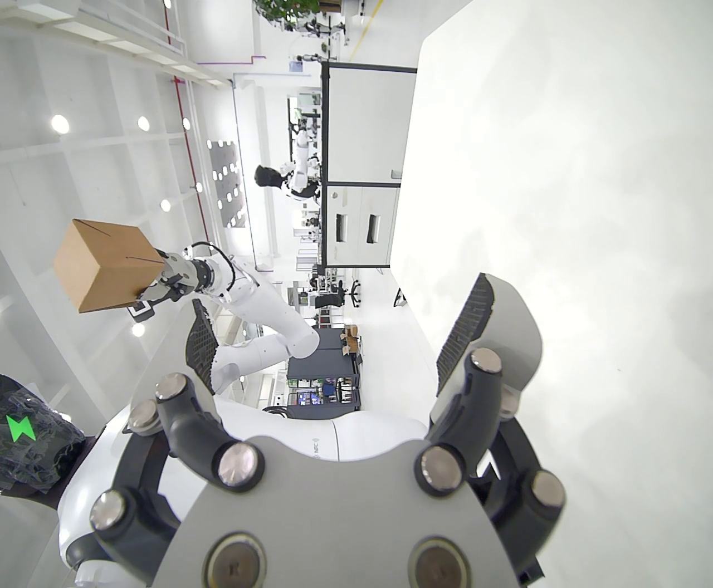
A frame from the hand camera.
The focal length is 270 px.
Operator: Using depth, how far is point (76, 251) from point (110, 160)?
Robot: 5.531 metres
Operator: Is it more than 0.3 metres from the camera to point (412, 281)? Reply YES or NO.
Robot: YES
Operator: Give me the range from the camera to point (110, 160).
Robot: 4.122 metres
